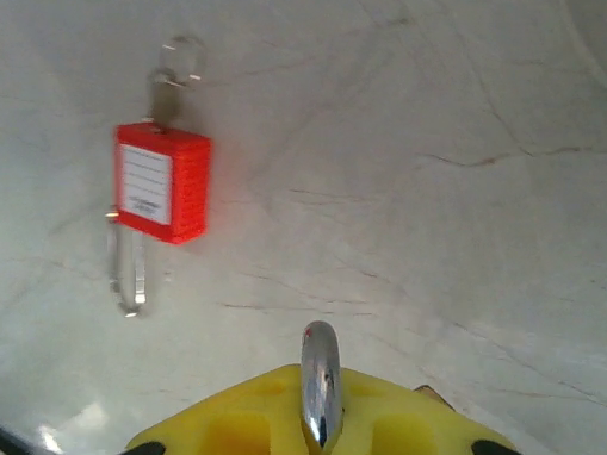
Q: Where along the depth axis is the spot at pixel (429, 0), counting from the camera? Report lengths in mm. A rough figure will do. Format: JSON
A: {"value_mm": 147}
Q: depth of the spot at pixel (361, 44)
Report lengths in mm. A rough figure will do. Format: JSON
A: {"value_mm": 161}
Q: Is it the spot at pixel (451, 32) or the spot at pixel (16, 42) that's farther from the camera? Format: JSON
A: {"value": "spot at pixel (16, 42)"}
Q: how far away is the spot at pixel (113, 406) from the spot at pixel (361, 44)
Report lengths in mm. A rough figure will do. Format: JSON
A: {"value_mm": 253}
Q: Give me the direct distance from the spot at pixel (429, 0) to the spot at pixel (561, 7). Report lengths in mm. A rough figure will do. Format: JSON
A: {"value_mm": 38}
Q: I'd like the distance from the camera to the spot at pixel (113, 406). Report lengths in mm. A rough figure will do. Format: JSON
A: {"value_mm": 287}
Q: how far past the spot at pixel (561, 7) is the spot at pixel (382, 207), depth-wise
Report lengths in mm. A rough figure will do. Format: JSON
A: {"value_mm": 41}
